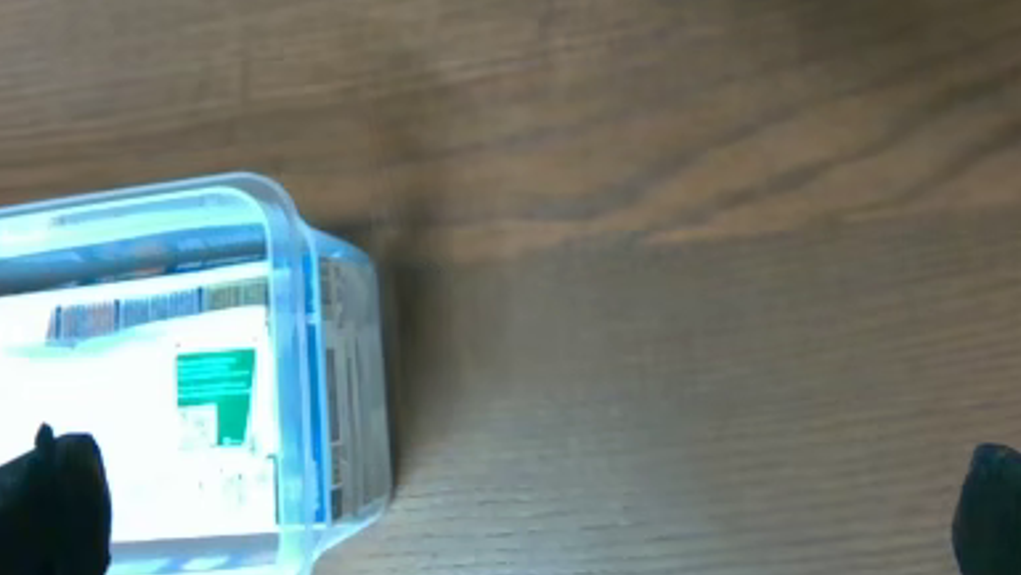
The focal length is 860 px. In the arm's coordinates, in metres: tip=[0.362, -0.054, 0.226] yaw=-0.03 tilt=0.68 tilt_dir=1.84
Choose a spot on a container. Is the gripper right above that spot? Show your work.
Container: pixel (205, 223)
Going straight down, the gripper lands at: (677, 422)
Gap right in the image: about -0.153 m
Gap up in the image: about 0.066 m
Image right, in the arm's axes = (cos(yaw), sin(yaw)) = (cos(-0.03), sin(-0.03)) = (1.000, -0.030)
Image up, in the arm's axes = (-sin(yaw), cos(yaw)) = (0.030, 1.000)
Move = gap right * image right + gap up * image up = -0.153 * (1.000, -0.030) + 0.066 * (0.030, 1.000) = (-0.151, 0.071) m
Target = tip + move = (0.362, -0.054) + (-0.151, 0.071) = (0.211, 0.017) m
Length of the move = sqrt((-0.151)^2 + 0.071^2) = 0.167 m
Lined up (within 0.02 m)? 0.167 >= 0.02, so no
